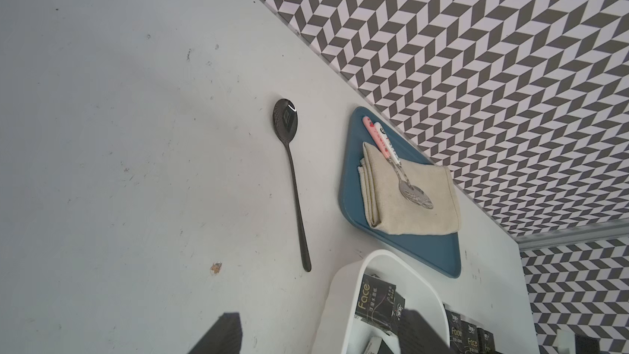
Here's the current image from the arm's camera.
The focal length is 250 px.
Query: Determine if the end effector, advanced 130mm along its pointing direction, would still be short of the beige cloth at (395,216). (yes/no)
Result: Yes.
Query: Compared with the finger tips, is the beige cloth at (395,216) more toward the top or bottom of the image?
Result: Top.
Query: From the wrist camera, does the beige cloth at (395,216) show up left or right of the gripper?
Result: Right.
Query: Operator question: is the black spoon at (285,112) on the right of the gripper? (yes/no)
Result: No.
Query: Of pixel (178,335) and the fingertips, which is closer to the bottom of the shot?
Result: Pixel (178,335).
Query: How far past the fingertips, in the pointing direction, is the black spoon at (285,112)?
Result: ~28.1cm.
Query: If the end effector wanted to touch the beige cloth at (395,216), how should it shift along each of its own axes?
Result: 14.9cm right, 15.6cm down, 26.8cm forward.
